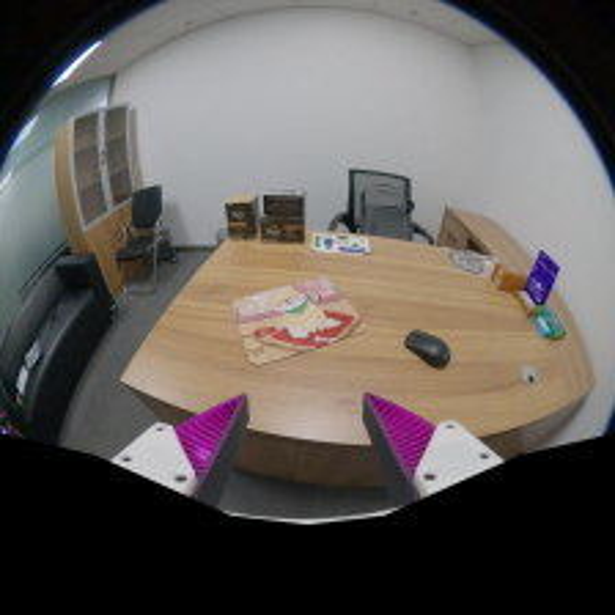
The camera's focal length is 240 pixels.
Query: In this picture, how far from the camera is the point at (273, 435), in centimetres? Leave out the unit.
Result: 33.9
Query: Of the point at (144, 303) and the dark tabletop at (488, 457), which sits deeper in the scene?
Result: no dark tabletop visible
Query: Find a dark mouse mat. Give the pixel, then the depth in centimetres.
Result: dark mouse mat not found
Query: Quick one: depth of the wooden tabletop at (193, 344), in centimetres? Leave out the unit.
Result: 46.8
Query: Find the dark mouse and give the pixel.
Result: (426, 347)
